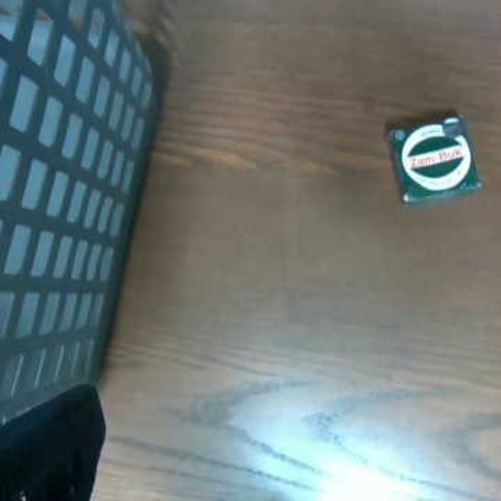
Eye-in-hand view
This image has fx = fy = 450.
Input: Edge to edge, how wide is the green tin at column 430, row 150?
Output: 6.6 centimetres
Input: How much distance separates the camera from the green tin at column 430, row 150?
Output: 37.6 centimetres
